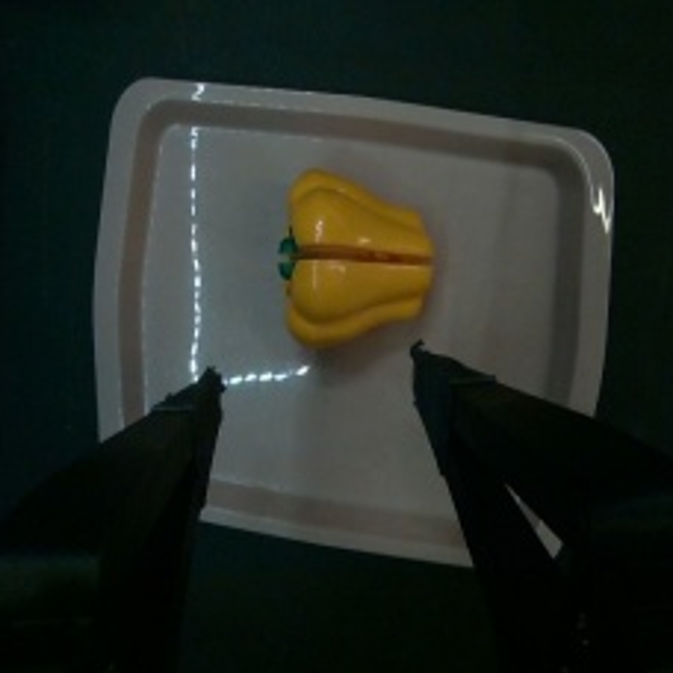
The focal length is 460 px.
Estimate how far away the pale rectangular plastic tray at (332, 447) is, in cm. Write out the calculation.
Physical span ≈ 22.3 cm
Edge pixels: (97, 291), (601, 354)
Apparent span = √((601 − 97)² + (354 − 291)²) = 508 px
Depth = focal length × physical span ÷ apparent span = 460 × 22.3 ÷ 508 = 20.2 cm
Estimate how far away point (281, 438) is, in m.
0.219
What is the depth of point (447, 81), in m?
0.198
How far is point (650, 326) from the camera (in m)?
0.201
